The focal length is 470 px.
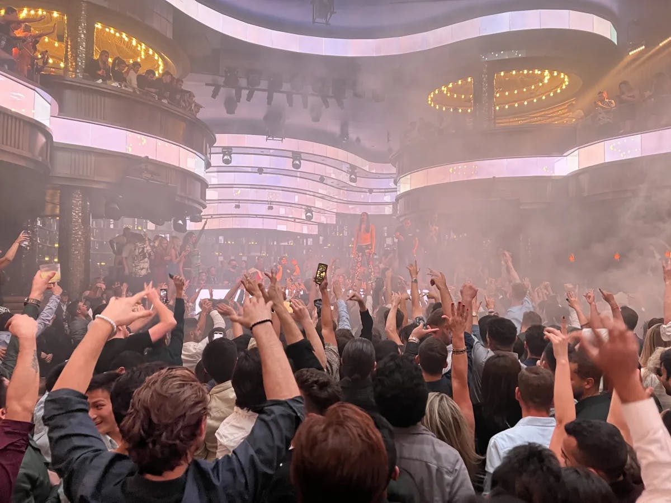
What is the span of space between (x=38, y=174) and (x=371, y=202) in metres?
24.0

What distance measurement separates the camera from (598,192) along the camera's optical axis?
1180 centimetres

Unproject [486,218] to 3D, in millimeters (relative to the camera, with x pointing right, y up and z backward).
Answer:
(4854, 1050, -14953)

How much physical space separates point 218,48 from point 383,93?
19.8ft

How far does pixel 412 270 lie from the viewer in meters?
5.14

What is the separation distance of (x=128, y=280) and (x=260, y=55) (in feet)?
30.3

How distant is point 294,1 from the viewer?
50.1 feet

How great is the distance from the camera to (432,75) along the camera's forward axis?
16.3 meters

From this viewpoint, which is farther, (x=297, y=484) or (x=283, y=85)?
(x=283, y=85)

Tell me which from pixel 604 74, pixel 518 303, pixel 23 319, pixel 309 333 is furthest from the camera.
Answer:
pixel 604 74

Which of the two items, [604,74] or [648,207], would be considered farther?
[604,74]

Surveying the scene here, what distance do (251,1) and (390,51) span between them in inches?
193

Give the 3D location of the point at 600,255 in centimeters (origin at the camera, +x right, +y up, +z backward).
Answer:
(697, -10, -1223)

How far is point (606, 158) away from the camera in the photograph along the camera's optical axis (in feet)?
37.9

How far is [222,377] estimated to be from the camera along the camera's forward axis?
2715 mm

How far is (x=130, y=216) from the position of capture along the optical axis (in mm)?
12141

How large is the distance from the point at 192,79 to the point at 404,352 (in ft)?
49.2

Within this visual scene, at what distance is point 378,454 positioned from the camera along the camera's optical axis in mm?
1107

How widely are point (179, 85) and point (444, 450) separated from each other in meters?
12.0

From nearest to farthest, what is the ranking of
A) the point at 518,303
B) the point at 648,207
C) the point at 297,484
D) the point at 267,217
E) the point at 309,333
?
the point at 297,484 → the point at 309,333 → the point at 518,303 → the point at 648,207 → the point at 267,217

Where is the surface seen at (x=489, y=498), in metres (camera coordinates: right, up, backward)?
(0.38, -0.61, -1.16)

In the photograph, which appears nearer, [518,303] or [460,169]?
[518,303]

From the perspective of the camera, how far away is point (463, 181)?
15047mm
